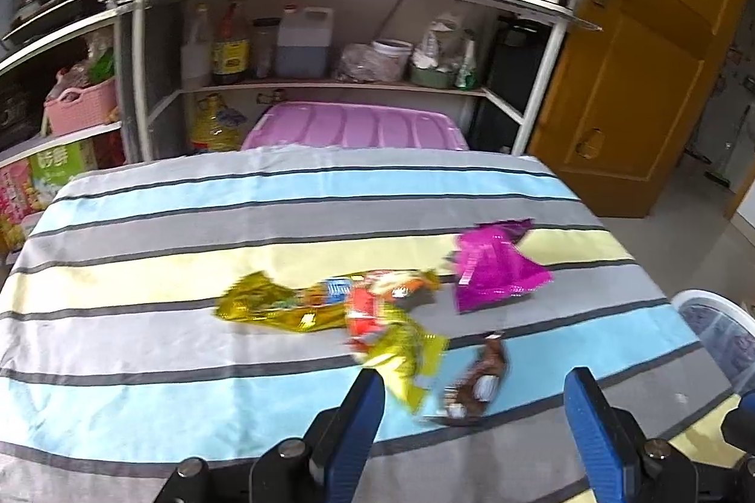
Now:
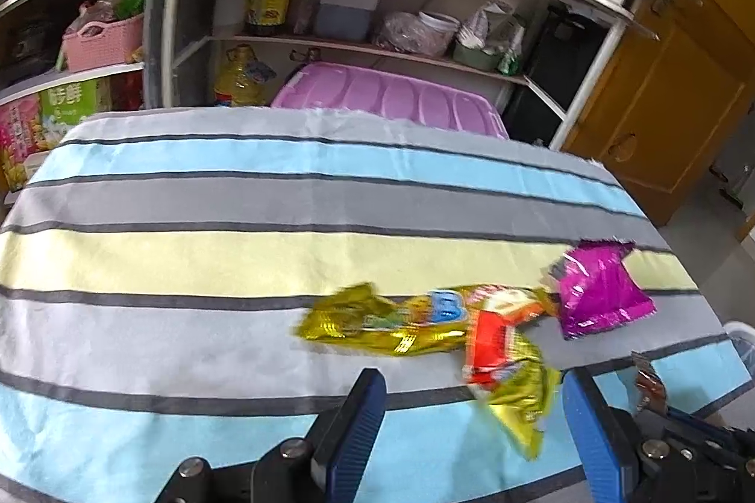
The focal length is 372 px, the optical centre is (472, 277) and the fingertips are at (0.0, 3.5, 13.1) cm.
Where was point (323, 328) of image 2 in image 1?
[236, 310]
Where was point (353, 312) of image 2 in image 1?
[259, 297]
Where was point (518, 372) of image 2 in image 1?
[386, 336]
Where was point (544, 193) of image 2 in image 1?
[461, 190]
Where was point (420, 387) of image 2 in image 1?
[319, 356]
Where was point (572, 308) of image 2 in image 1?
[465, 284]
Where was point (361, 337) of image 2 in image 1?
[266, 316]
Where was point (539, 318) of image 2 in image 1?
[424, 294]
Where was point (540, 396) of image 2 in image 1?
[410, 356]
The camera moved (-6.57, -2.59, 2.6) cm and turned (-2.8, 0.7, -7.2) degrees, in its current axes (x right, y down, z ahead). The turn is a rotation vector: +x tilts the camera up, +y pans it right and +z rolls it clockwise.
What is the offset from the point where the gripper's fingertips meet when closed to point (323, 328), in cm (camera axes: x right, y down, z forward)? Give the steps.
Match in image 1: (236, 310)
Lens distortion: too large to triangulate
Depth by eye: about 13.2 cm
Right of the camera: about -5.6 cm
Down from the camera: about 1.9 cm
Offset = (right, down, depth) - fingertips = (-5.6, 1.9, 13.2) - (0.0, 3.5, 13.1) = (-5.6, -1.6, 0.1) cm
If I closed now, would that point be between the fingertips? no
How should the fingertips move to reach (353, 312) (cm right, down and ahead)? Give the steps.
Match in image 1: (259, 297)
Lens distortion: too large to triangulate
Depth by eye: about 14.0 cm
Right of the camera: about -4.7 cm
Down from the camera: about 1.3 cm
Offset = (right, down, depth) - fingertips = (-4.7, 1.3, 14.0) - (0.0, 3.5, 13.1) = (-4.7, -2.2, 0.9) cm
If I closed now, would that point be between the fingertips? no
